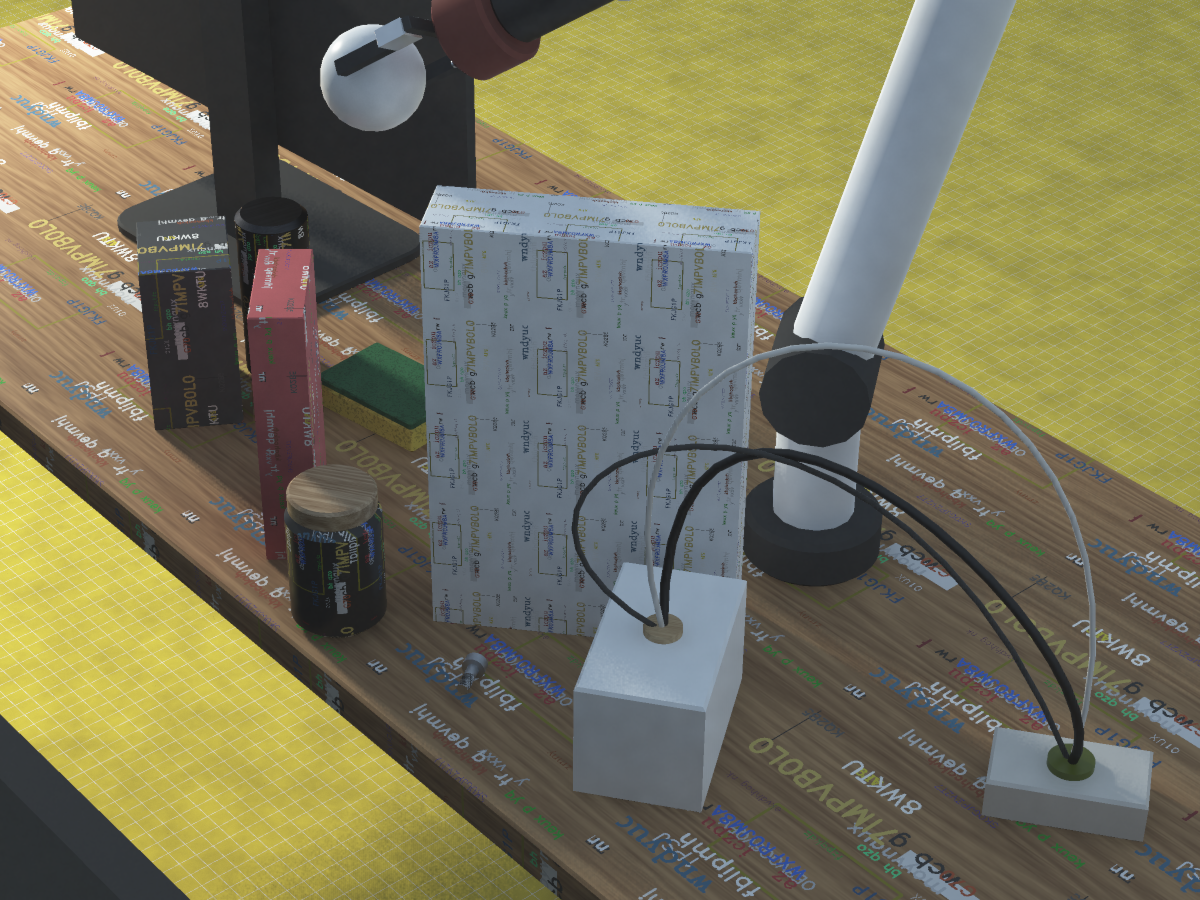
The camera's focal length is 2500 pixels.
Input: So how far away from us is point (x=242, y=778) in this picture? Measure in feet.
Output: 8.4
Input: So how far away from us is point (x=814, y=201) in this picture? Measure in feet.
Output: 11.8
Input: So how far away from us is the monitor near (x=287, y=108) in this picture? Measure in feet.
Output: 6.4
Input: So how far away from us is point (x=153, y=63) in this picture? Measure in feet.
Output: 6.8
